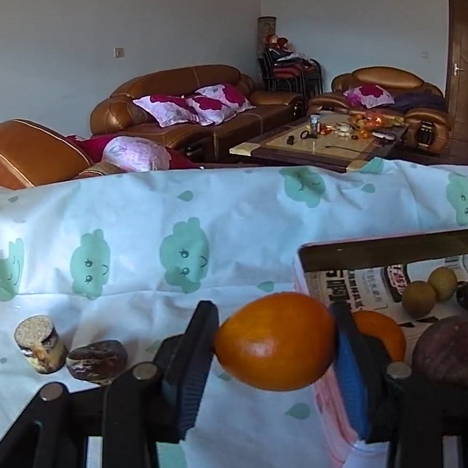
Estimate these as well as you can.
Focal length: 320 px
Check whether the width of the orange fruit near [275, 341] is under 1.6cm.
No
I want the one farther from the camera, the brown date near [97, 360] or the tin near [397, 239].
The tin
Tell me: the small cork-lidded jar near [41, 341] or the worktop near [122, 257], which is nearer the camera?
The small cork-lidded jar
